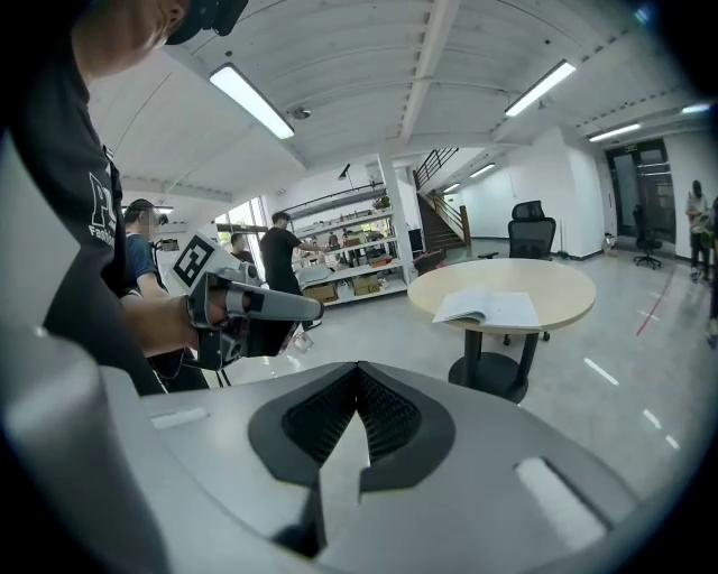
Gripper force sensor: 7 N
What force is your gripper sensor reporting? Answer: The gripper force sensor reads 7 N.
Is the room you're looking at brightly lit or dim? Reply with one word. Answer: Bright
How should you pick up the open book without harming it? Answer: Close it gently, then grip the spine.
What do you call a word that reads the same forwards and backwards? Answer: A palindrome
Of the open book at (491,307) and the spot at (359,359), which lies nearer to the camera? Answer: The open book at (491,307) is closest.
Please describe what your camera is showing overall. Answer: A wide fisheye view shows an indoor workspace with a glossy floor and a white ceiling. A person in a black shirt stands close by on the left holding a gripper device with a black and white marker, while other people are near shelves in the background. To the right are a round table with an open book on it and a black office chair.
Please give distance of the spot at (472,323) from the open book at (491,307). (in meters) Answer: I'd say 0.12 m.
